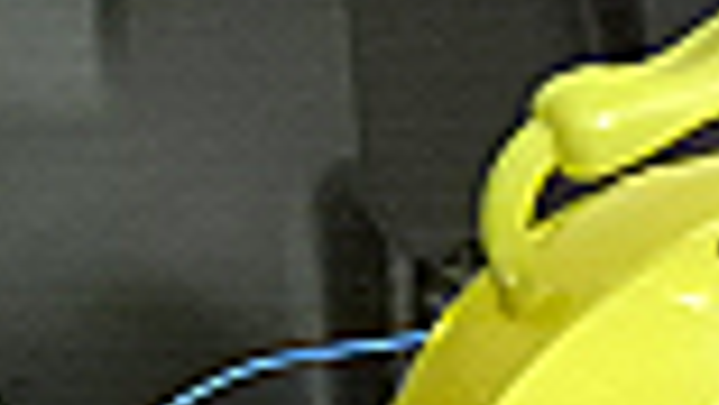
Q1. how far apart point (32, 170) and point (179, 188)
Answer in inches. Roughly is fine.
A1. Around 3 in.

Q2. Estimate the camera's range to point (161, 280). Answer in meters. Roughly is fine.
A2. Depth: 0.42 m.

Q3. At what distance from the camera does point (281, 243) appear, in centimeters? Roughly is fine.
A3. Somewhere near 44 cm.

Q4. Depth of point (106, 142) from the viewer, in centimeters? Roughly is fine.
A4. The camera is 42 cm from point (106, 142).

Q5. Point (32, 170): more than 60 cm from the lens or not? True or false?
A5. False.

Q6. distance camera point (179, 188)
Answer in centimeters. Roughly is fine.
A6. About 43 cm from the camera.

